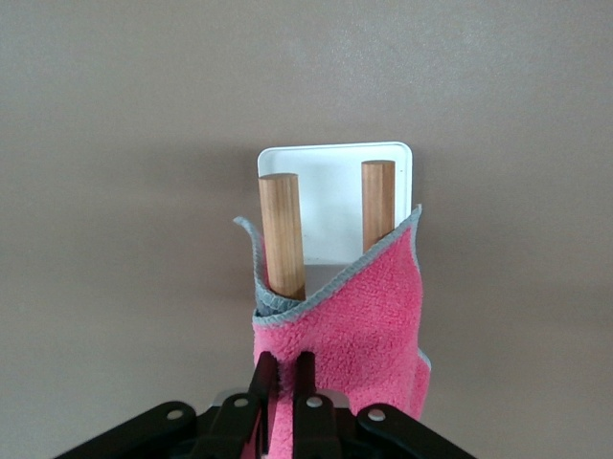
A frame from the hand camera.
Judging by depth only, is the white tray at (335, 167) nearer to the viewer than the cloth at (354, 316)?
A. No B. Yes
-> A
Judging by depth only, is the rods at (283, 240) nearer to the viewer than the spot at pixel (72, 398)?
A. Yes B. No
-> A
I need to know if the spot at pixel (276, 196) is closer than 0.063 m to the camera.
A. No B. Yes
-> A
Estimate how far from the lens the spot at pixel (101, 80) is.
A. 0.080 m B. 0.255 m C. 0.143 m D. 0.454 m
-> B
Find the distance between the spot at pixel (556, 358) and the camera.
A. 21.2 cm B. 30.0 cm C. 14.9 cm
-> B
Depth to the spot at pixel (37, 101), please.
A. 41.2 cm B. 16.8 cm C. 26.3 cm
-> C
